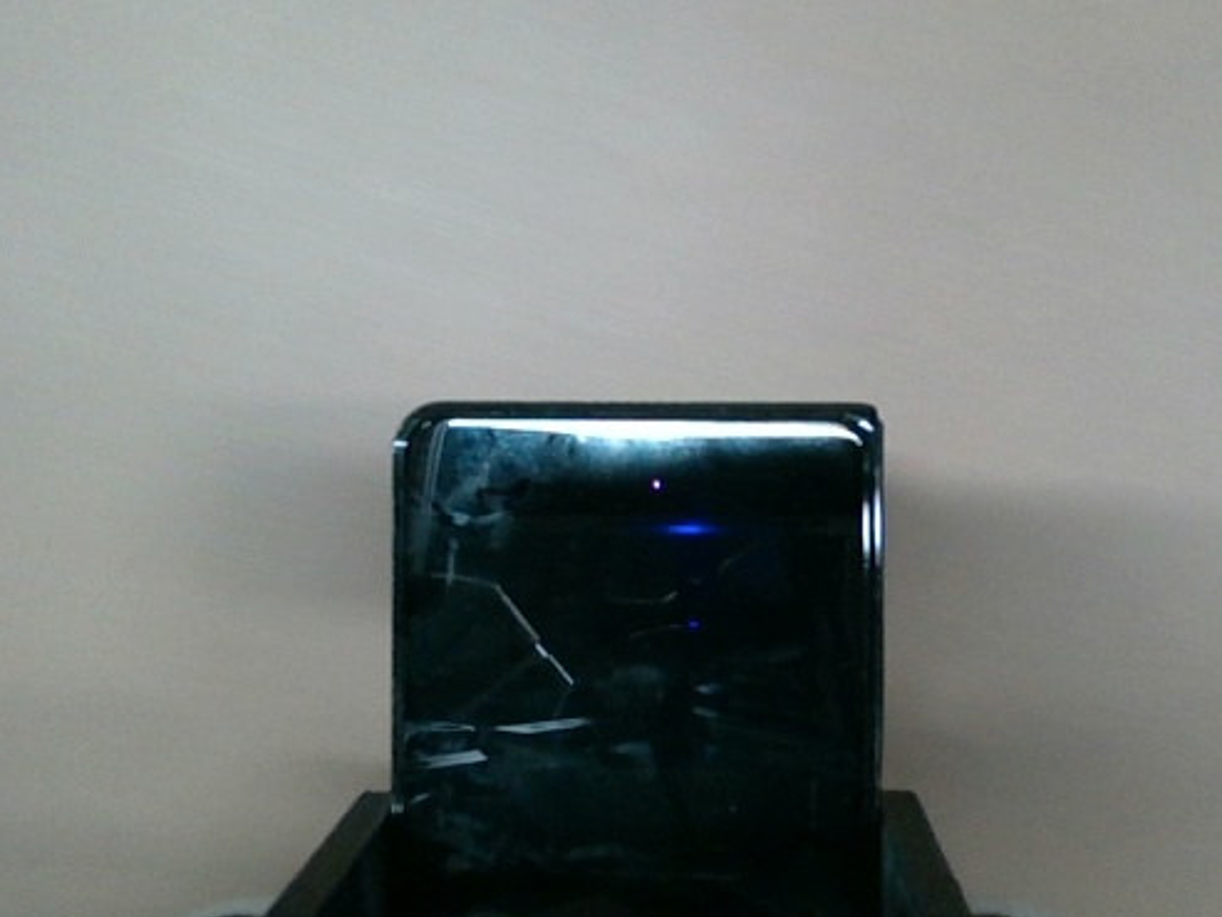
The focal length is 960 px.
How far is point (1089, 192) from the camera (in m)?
0.196
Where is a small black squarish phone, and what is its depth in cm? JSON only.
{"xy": [635, 593], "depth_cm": 13.0}
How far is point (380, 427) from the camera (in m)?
0.196
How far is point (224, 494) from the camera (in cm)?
19.5
